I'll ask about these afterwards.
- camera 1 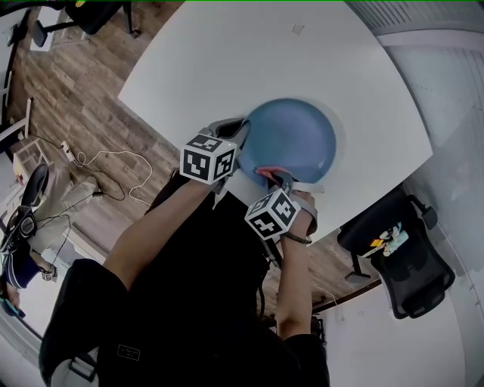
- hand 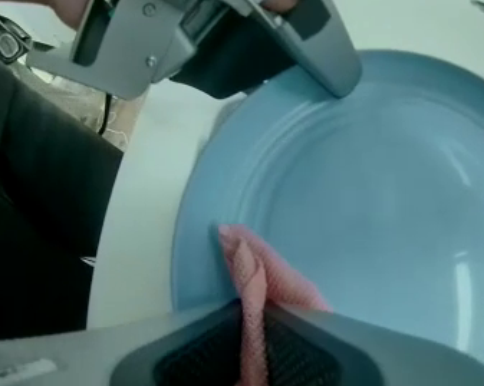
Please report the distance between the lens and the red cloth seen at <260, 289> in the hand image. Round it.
Roughly 4 inches
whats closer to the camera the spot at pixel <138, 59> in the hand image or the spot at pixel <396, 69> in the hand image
The spot at pixel <138, 59> in the hand image
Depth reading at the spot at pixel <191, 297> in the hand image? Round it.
Roughly 4 inches
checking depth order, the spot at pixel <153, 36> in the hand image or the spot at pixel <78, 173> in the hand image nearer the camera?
The spot at pixel <153, 36> in the hand image
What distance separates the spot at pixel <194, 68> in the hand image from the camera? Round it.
Roughly 5 inches
